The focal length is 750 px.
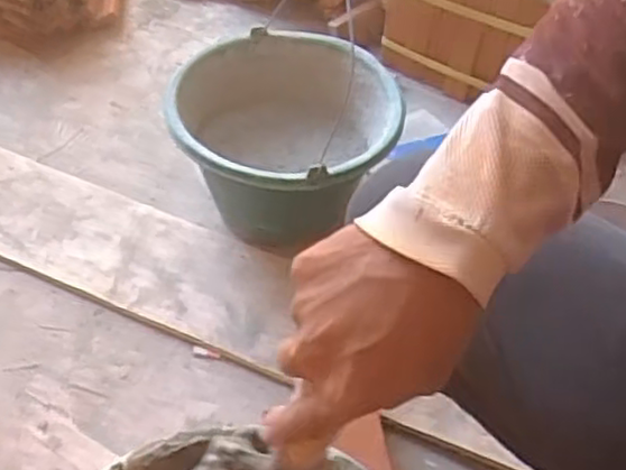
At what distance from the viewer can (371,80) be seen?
2.969 ft

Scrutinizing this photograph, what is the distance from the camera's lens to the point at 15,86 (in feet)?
3.685

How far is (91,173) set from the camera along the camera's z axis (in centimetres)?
100.1

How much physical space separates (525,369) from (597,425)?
5.4cm

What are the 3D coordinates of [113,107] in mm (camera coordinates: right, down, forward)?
(-300, -195, 1092)

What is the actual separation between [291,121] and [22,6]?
516mm

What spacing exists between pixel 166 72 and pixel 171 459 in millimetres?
718

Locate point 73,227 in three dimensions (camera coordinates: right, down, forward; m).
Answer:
(-0.303, -0.014, 0.936)

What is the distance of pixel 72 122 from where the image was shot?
1071 mm

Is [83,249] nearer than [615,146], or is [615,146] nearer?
[615,146]

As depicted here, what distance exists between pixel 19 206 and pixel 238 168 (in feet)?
1.142

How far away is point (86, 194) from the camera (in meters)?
0.969

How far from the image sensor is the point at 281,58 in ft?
3.101

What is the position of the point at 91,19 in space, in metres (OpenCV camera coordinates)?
(-0.372, -0.362, 1.198)

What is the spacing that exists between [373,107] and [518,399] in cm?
47.4

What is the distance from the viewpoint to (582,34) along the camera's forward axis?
365 millimetres

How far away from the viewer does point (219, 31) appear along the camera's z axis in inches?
48.21

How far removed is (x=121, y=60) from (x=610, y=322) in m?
0.886

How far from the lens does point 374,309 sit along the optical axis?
0.356m
